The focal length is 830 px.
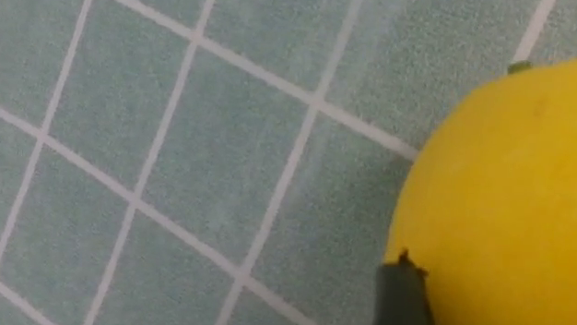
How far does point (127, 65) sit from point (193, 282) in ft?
0.204

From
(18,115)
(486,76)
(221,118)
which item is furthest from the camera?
(18,115)

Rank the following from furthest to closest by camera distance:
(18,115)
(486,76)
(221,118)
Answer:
(18,115), (221,118), (486,76)

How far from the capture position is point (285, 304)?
8.10 inches

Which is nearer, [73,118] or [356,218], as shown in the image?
[356,218]

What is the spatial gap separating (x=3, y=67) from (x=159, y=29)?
0.064 meters

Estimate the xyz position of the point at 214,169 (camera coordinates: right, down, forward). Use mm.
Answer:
(-19, 2, 216)

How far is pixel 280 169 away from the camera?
0.672ft

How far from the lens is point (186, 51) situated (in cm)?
21.9

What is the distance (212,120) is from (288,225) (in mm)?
35

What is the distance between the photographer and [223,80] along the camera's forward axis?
213 mm

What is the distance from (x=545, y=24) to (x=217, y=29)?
8.4 centimetres

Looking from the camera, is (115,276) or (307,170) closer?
(307,170)

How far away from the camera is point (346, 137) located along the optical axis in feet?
0.636

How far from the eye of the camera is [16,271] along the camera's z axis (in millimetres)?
260

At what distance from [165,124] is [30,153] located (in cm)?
5.4

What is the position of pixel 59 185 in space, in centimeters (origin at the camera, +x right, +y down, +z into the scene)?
(-6.7, 0.7, 24.8)

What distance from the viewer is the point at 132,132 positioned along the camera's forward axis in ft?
0.757

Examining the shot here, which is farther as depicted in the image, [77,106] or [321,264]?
[77,106]

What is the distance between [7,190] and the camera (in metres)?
0.260

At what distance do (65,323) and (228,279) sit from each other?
2.44 inches

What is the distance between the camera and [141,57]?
0.228 m

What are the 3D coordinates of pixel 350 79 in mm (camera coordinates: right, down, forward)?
(14, -19, 192)
